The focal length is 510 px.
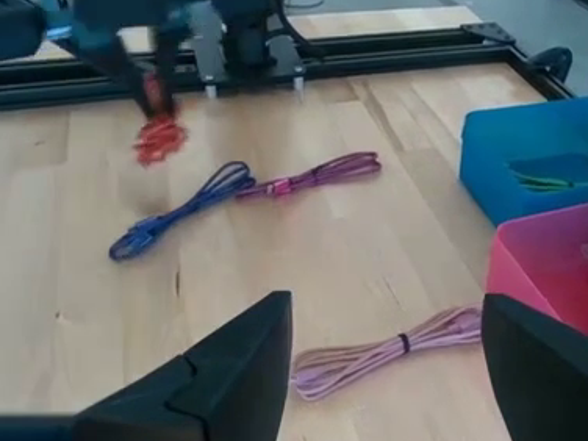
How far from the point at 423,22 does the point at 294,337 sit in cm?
58.8

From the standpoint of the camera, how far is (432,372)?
0.36 m

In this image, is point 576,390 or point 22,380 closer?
point 576,390

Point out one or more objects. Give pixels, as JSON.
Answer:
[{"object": "purple cable", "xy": [313, 179]}, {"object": "blue cable", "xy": [185, 210]}]

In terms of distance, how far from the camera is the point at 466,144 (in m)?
0.49

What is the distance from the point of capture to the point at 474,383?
1.146ft

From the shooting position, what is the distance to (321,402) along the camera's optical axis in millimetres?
344

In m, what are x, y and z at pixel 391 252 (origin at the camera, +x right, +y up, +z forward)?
(0.087, -0.028, 0.441)

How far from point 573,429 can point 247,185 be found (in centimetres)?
44.4

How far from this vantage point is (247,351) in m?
0.08

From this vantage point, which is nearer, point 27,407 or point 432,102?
point 27,407

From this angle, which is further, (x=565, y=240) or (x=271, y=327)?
(x=565, y=240)

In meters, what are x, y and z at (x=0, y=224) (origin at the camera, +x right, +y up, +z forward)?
(-0.253, -0.004, 0.468)

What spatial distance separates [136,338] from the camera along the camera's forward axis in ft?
1.26

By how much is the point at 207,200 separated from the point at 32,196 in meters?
0.16

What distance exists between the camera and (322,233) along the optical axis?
45.9 centimetres

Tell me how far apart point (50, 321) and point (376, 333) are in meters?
0.24

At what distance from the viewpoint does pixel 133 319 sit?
39.5 cm
